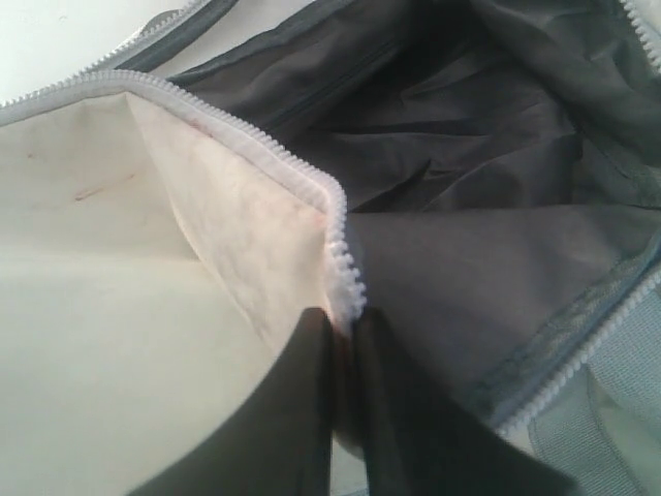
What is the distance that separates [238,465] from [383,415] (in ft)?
0.075

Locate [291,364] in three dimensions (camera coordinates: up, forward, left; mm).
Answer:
(-25, 92, 7)

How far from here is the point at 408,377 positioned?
3.36 inches

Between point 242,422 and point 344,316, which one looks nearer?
point 242,422

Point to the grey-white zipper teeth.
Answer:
(347, 271)

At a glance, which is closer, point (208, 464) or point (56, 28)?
point (208, 464)

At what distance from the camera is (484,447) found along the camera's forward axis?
0.212 ft

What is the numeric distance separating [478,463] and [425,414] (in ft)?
0.046

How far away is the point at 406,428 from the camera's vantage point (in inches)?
2.78

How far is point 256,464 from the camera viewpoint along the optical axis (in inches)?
2.47

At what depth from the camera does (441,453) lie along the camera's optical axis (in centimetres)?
6.4

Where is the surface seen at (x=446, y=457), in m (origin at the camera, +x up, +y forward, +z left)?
(-0.028, 0.063, -0.014)

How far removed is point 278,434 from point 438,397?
0.026 metres

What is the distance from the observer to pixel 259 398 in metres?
0.081

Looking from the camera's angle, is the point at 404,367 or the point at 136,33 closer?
the point at 404,367

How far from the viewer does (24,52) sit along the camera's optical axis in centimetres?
42.4

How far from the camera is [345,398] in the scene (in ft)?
0.337

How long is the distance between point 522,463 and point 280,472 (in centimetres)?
2.9
